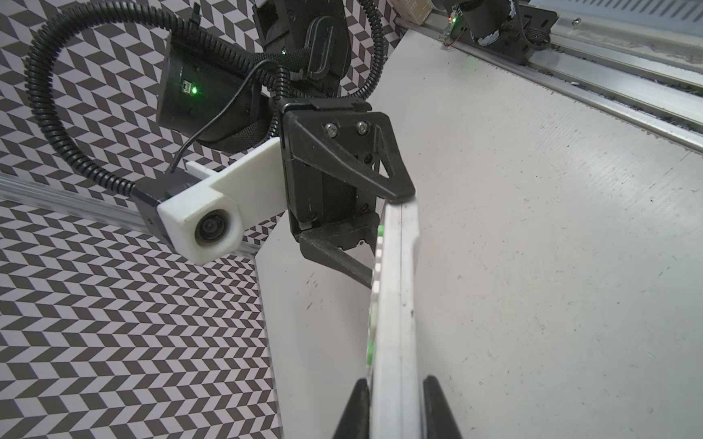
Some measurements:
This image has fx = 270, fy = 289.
Input: Please tell me the depth of the spot at pixel x=383, y=230 as seen from the camera.
Output: 121 millimetres
Input: distance camera the spot at pixel x=471, y=145
Output: 399 millimetres
Input: What's the range from the camera to the spot at pixel x=549, y=295?
Output: 268 millimetres
Input: i need the depth for the spot at pixel x=572, y=372
Output: 234 millimetres
Input: The spot at pixel x=553, y=219 or the spot at pixel x=447, y=158: which one is nearer the camera?
Output: the spot at pixel x=553, y=219
Input: what is distance between the spot at pixel x=549, y=295 and the spot at pixel x=447, y=158
Output: 237 millimetres
